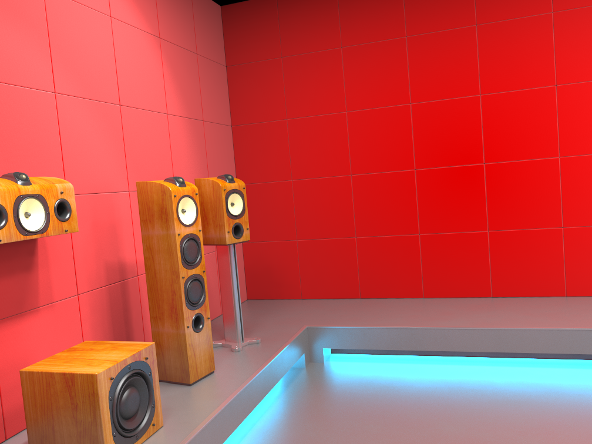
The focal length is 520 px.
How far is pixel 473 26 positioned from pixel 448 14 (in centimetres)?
20

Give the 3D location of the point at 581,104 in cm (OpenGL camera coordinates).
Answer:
(197, 81, -360)

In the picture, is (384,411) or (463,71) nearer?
(384,411)

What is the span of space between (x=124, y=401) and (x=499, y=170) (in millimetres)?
3003

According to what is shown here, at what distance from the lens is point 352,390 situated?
119 inches

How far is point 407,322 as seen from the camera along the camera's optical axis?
3431 millimetres

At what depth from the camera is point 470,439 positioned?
2.36 meters

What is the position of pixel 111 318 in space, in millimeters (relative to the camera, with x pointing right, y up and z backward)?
(-1003, -526, -2840)

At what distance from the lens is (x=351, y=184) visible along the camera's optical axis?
4.15 meters

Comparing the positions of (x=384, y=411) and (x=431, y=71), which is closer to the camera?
(x=384, y=411)

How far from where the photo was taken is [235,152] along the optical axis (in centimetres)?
444

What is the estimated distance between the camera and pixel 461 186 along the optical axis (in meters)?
3.89

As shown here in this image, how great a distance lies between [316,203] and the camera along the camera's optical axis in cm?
426

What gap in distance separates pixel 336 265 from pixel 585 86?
2.21m

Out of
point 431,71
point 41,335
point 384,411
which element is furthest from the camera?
point 431,71

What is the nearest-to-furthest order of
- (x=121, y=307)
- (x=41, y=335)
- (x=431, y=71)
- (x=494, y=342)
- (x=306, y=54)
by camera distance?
(x=41, y=335) < (x=121, y=307) < (x=494, y=342) < (x=431, y=71) < (x=306, y=54)

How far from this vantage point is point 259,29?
4.27m

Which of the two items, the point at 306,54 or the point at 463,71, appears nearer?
the point at 463,71

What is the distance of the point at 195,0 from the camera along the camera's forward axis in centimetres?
395

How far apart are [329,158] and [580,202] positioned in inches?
72.7

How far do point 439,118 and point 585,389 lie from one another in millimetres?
2068

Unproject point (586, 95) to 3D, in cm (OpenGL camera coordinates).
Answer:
(200, 87, -358)

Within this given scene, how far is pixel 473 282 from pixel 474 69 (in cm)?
157
